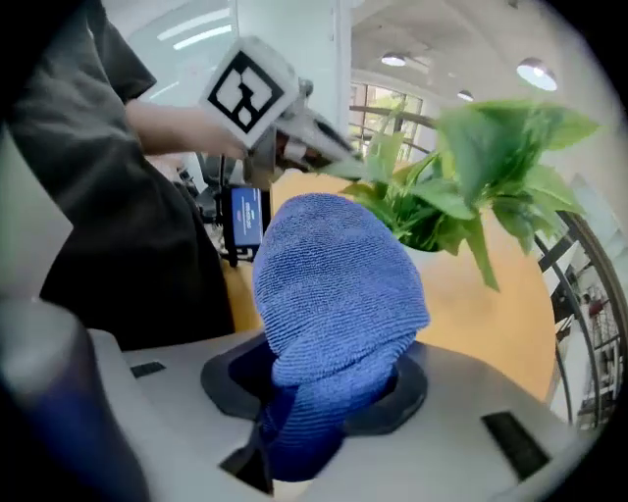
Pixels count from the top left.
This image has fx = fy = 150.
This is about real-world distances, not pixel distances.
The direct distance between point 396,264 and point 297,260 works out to 2 inches.
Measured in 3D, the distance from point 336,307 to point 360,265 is 1 inch.
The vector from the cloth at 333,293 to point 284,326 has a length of 1 inch.
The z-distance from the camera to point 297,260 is 3 inches.
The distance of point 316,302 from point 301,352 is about 1 inch.
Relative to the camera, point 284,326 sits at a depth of 3 inches.
